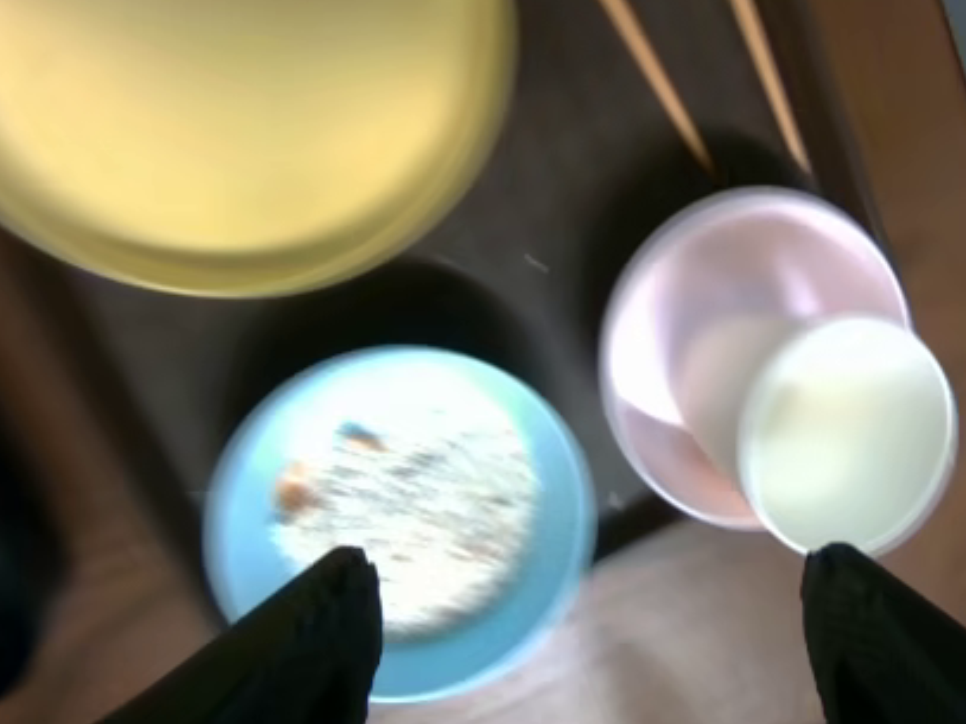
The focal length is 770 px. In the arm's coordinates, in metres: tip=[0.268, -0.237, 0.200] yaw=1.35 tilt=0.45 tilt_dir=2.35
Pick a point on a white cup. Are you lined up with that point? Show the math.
White cup: at (850, 416)
Where the gripper would land: (450, 371)
Error right in the picture ≈ 0.124 m
Error up in the picture ≈ -0.011 m
Picture right, in the arm's axes = (cos(yaw), sin(yaw)) = (cos(1.35), sin(1.35)) = (0.219, 0.976)
Picture up, in the arm's axes = (-sin(yaw), cos(yaw)) = (-0.976, 0.219)
Move = error right * picture right + error up * picture up = 0.124 * (0.219, 0.976) + (-0.011) * (-0.976, 0.219) = (0.038, 0.119) m
Goal = tip + move = (0.268, -0.237) + (0.038, 0.119) = (0.306, -0.118) m
Distance to move = sqrt(0.038^2 + 0.119^2) = 0.125 m
Lined up (within 0.02 m)? 0.125 >= 0.02, so no
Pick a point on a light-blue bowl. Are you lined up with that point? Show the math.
Light-blue bowl: at (449, 663)
Where the gripper would land: (450, 371)
Error right in the picture ≈ -0.002 m
Error up in the picture ≈ -0.102 m
Picture right, in the arm's axes = (cos(yaw), sin(yaw)) = (cos(1.35), sin(1.35)) = (0.219, 0.976)
Picture up, in the arm's axes = (-sin(yaw), cos(yaw)) = (-0.976, 0.219)
Move = error right * picture right + error up * picture up = -0.002 * (0.219, 0.976) + (-0.102) * (-0.976, 0.219) = (0.099, -0.024) m
Goal = tip + move = (0.268, -0.237) + (0.099, -0.024) = (0.367, -0.261) m
Distance to move = sqrt(0.099^2 + (-0.024)^2) = 0.102 m
Lined up (within 0.02 m)? 0.102 >= 0.02, so no
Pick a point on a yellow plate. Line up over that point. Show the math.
Yellow plate: at (195, 60)
Where the gripper would land: (450, 371)
Error right in the picture ≈ -0.083 m
Error up in the picture ≈ 0.105 m
Picture right, in the arm's axes = (cos(yaw), sin(yaw)) = (cos(1.35), sin(1.35)) = (0.219, 0.976)
Picture up, in the arm's axes = (-sin(yaw), cos(yaw)) = (-0.976, 0.219)
Move = error right * picture right + error up * picture up = -0.083 * (0.219, 0.976) + 0.105 * (-0.976, 0.219) = (-0.121, -0.058) m
Goal = tip + move = (0.268, -0.237) + (-0.121, -0.058) = (0.147, -0.295) m
Distance to move = sqrt((-0.121)^2 + (-0.058)^2) = 0.134 m
Lined up before moving (within 0.02 m)? 0.134 >= 0.02, so no
